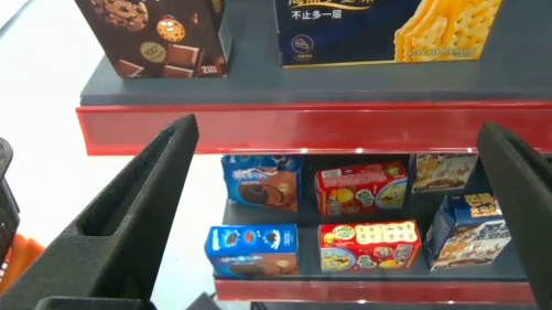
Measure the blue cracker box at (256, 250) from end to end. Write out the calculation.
Physical size ≈ 12.8 cm
Opposite edges: (206, 252), (296, 249)
Size in the image = √((296 − 206)² + (252 − 249)²) = 90 px
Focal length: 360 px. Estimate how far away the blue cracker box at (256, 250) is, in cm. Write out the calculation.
Distance from the camera = focal length × physical size ÷ size in the image = 360 × 12.8 ÷ 90 = 51.2 cm
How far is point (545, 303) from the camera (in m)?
0.091
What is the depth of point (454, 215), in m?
0.465
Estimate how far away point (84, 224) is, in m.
0.080
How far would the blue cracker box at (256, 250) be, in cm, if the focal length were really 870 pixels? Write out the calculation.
Distance from the camera = focal length × physical size ÷ size in the image = 870 × 12.8 ÷ 90 = 123.7 cm
